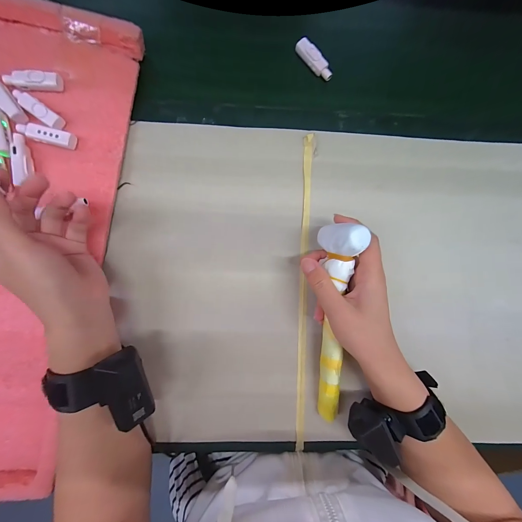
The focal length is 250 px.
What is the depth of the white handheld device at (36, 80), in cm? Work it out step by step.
Opposite edges: (1, 78), (63, 82)
True size ~ 6.7 cm
Apparent size = sqrt((63 - 1)**2 + (82 - 78)**2) = 62 px
Distance from the camera = focal length * true size / apparent size = 250 * 6.7 / 62 = 27.0 cm
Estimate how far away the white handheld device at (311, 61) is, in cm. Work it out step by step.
Opposite edges: (298, 41), (330, 78)
True size ~ 6.2 cm
Apparent size = sqrt((330 - 298)**2 + (78 - 41)**2) = 49 px
Distance from the camera = focal length * true size / apparent size = 250 * 6.2 / 49 = 31.6 cm
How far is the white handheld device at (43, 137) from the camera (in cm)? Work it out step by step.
Opposite edges: (15, 127), (77, 143)
True size ~ 6.9 cm
Apparent size = sqrt((77 - 15)**2 + (143 - 127)**2) = 64 px
Distance from the camera = focal length * true size / apparent size = 250 * 6.9 / 64 = 27.0 cm
